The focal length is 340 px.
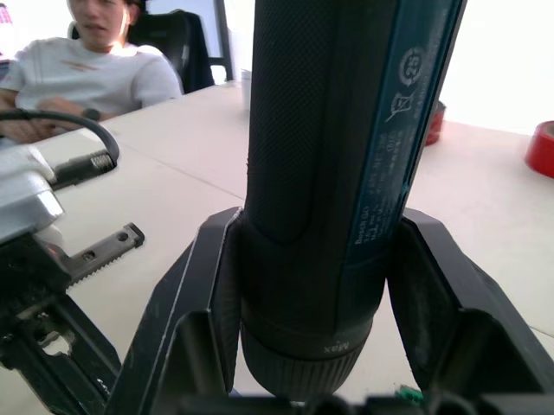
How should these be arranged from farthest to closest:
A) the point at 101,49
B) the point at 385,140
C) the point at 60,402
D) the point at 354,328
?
the point at 101,49
the point at 60,402
the point at 354,328
the point at 385,140

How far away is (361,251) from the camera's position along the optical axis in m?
0.069

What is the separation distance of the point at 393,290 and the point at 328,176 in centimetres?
3.8

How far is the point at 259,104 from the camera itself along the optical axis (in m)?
0.065

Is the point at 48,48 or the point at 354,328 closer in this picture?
the point at 354,328

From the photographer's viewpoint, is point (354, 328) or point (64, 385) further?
point (64, 385)

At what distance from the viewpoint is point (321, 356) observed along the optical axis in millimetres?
83

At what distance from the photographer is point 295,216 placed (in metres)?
0.067

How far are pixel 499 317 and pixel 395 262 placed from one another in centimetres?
2.6

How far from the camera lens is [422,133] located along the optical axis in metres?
0.062

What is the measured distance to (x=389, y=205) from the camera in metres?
0.066

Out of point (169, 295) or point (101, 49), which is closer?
point (169, 295)

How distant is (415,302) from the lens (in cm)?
6.9

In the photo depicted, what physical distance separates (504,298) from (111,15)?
1.140m

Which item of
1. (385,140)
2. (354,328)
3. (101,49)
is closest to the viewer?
(385,140)

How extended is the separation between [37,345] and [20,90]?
1133 mm

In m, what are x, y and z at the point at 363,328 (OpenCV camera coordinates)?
(0.022, 0.031, 0.084)

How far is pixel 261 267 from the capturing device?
0.251 ft

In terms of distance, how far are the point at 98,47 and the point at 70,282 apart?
1.034m

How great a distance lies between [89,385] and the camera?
128mm

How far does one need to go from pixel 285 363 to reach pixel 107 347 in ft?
0.312

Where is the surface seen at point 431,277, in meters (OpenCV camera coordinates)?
(0.029, 0.014, 0.063)

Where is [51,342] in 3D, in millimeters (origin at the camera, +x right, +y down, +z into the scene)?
(-109, 67, 160)
